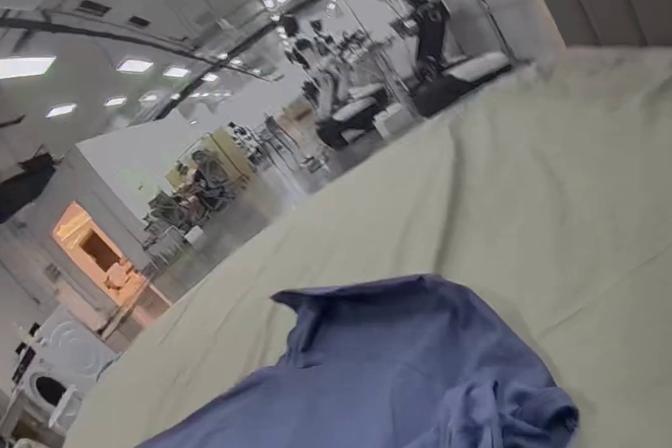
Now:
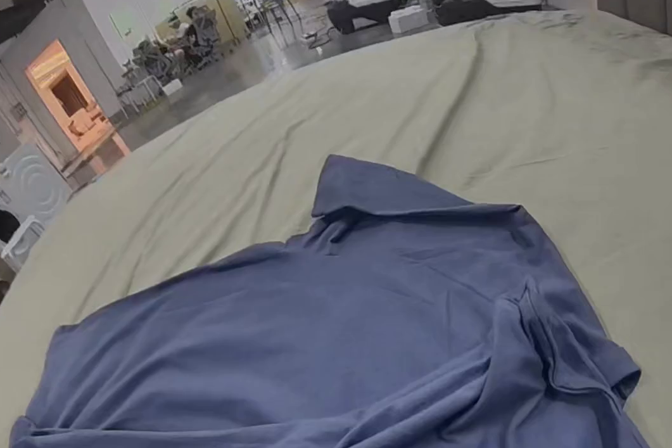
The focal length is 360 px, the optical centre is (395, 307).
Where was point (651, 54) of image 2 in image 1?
[646, 80]
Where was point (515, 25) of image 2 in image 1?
[490, 99]
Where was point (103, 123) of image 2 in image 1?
[137, 275]
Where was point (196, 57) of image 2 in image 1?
[212, 199]
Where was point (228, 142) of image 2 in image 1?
[221, 326]
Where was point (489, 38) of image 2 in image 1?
[468, 126]
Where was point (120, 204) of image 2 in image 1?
[135, 400]
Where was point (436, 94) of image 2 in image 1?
[421, 227]
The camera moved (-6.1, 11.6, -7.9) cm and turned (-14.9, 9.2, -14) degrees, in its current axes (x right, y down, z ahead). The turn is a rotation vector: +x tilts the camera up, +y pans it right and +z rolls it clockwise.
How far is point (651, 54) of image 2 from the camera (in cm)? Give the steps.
In image 1: (646, 80)
Lens distortion: too large to triangulate
Estimated depth ≈ 46.7 cm
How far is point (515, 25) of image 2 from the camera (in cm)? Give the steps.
In image 1: (490, 99)
Lens distortion: too large to triangulate
Estimated depth ≈ 69.8 cm
